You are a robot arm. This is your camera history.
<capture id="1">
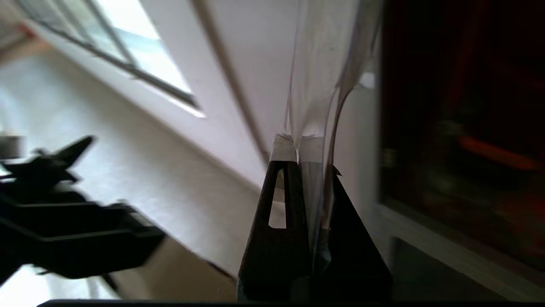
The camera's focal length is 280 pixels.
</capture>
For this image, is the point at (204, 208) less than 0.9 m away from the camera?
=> no
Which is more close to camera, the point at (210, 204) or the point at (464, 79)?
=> Depth-wise, of the point at (210, 204) and the point at (464, 79), the nearer is the point at (464, 79).
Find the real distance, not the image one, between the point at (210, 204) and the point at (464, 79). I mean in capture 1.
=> The point at (210, 204) and the point at (464, 79) are 1.69 m apart.
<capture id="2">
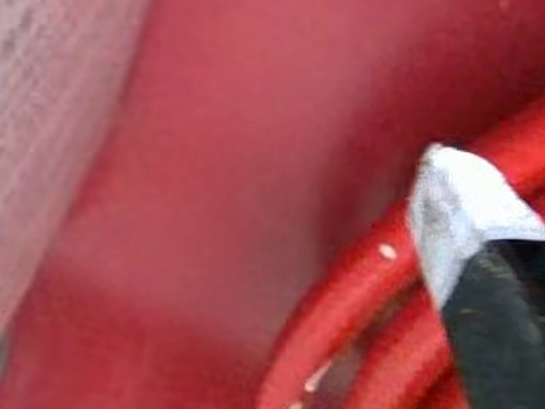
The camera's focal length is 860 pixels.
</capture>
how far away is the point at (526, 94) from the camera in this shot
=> Along the camera's viewing axis, the point at (526, 94) is 0.24 m out.
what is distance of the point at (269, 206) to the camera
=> In camera coordinates, the point at (269, 206) has a depth of 0.30 m.
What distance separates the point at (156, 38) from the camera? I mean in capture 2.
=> Along the camera's viewing axis, the point at (156, 38) is 0.26 m out.
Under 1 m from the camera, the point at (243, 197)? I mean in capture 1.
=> no
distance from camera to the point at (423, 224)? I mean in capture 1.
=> The point at (423, 224) appears at a camera distance of 0.41 m.
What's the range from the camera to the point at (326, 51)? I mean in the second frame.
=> The distance between the camera and the point at (326, 51) comes out to 0.25 m.
